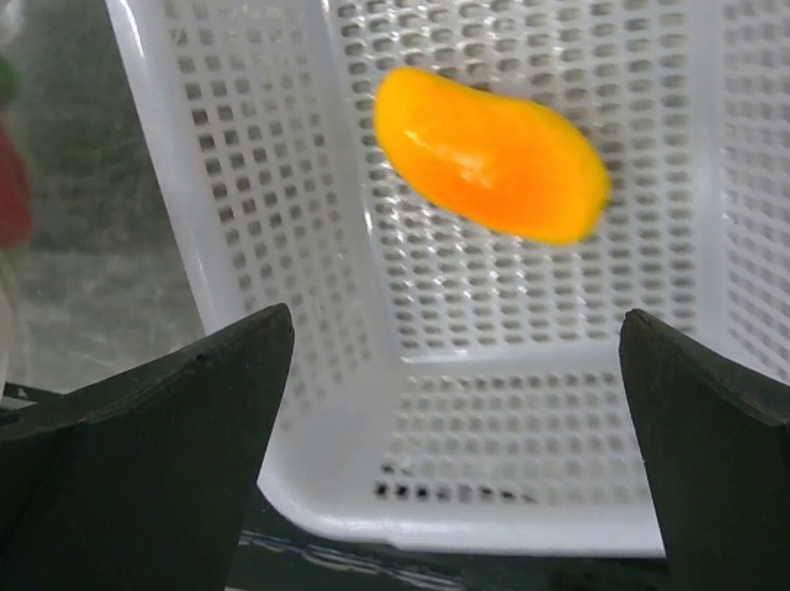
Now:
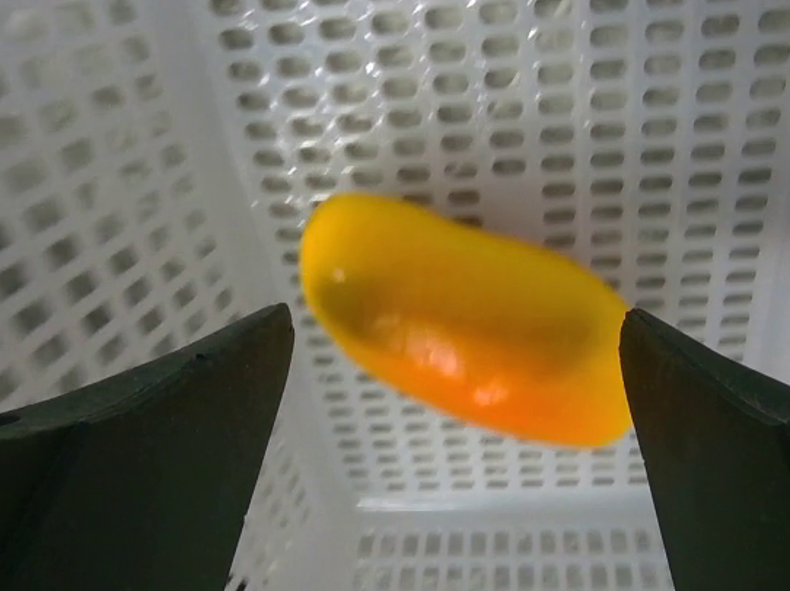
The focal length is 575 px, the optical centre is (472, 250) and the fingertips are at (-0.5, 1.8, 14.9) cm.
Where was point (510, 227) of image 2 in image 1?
[509, 91]
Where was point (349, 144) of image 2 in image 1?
[403, 35]
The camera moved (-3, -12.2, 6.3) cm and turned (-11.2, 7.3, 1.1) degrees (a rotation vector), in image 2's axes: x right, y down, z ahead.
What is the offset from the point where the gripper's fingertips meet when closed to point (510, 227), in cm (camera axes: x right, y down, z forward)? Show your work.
Same point in image 1: (509, 91)
Lens distortion: small
Corrected for the turn = (509, 91) rotated by (11.2, -7.3, -1.1) degrees = (431, -39)
Disparity in y = -39 - 227 = -266 px
Pixels from centre = -39 - 250 = -289 px
Depth = (focal length * move down - pixels from centre * move ahead) / disparity = (575 * (-12.2) - (-289) * 6.3) / (-266) = (-7015 - (-1820.7)) / (-266) = -5194.3 / (-266) = 19.5 cm
Right of the camera = (x - centre x) * depth / focal length = (510 - 472) * 19.5 / 575 = 1.3 cm
Down from the camera = (y - centre y) * depth / focal length = (227 - 250) * 19.5 / 575 = -0.8 cm
From the fingertips = (right, down, depth) - fingertips = (1.3, -0.8, 19.5) - (-0.5, 1.8, 14.9) = (1.8, -2.6, 4.6) cm
Between the fingers? no
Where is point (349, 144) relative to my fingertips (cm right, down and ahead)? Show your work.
Same point in image 1: (403, 35)
Lens distortion: small
Corrected for the turn = (403, 35) rotated by (11.2, -7.3, -1.1) degrees = (310, -111)
Disparity in y = -111 - 144 = -255 px
Pixels from centre = -111 - 250 = -361 px
Depth = (focal length * move down - pixels from centre * move ahead) / disparity = (575 * (-12.2) - (-361) * 6.3) / (-255) = (-7015 - (-2274.3)) / (-255) = -4740.7 / (-255) = 18.6 cm
Right of the camera = (x - centre x) * depth / focal length = (349 - 472) * 18.6 / 575 = -4.0 cm
Down from the camera = (y - centre y) * depth / focal length = (144 - 250) * 18.6 / 575 = -3.4 cm
From the fingertips = (right, down, depth) - fingertips = (-4.0, -3.4, 18.6) - (-0.5, 1.8, 14.9) = (-3.5, -5.2, 3.7) cm
Between the fingers? no
